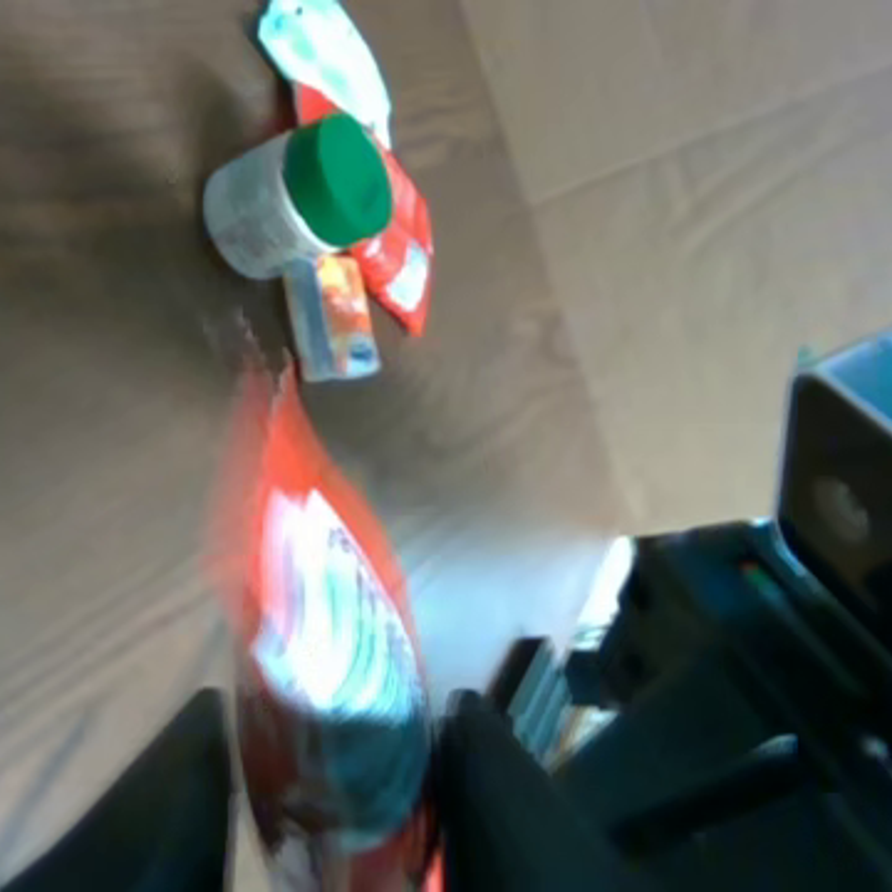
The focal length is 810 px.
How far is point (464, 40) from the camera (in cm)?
83.5
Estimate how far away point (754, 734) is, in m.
0.127
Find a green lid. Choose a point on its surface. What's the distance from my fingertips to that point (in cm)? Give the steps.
Where the fingertips would meet: pixel (319, 731), depth ≈ 9.5 cm
Green lid: pixel (335, 174), depth ≈ 39.7 cm
Forward = object depth − fingertip depth = 39.7 − 9.5 = 30.2 cm
Right of the fingertips ≈ 0.5 cm
Down from the fingertips ≈ -16.8 cm
Total distance = √(forward² + right² + down²) = √(30.2² + 0.5² + (-16.8)²) = 34.6 cm
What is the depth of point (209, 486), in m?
0.407
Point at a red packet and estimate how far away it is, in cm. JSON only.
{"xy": [390, 256], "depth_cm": 53.8}
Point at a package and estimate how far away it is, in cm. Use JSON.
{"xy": [325, 288], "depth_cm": 47.8}
